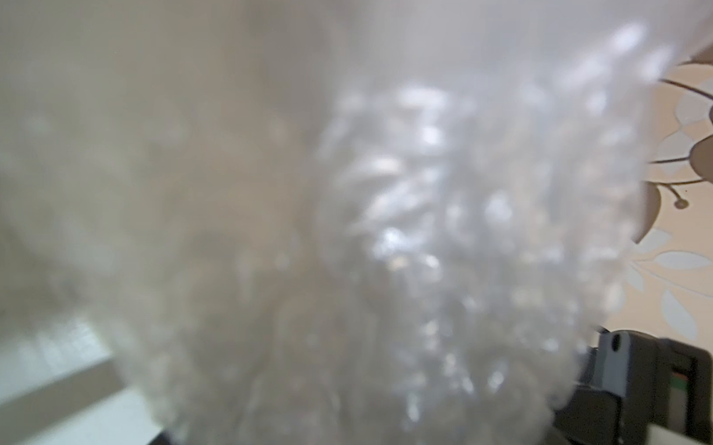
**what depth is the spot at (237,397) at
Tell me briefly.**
That's 0.091 meters.

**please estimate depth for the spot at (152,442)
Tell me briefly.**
The depth is 0.067 meters.

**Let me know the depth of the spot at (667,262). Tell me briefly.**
Looks like 0.516 meters.

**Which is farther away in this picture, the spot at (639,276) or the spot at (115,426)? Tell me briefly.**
That would be the spot at (639,276).

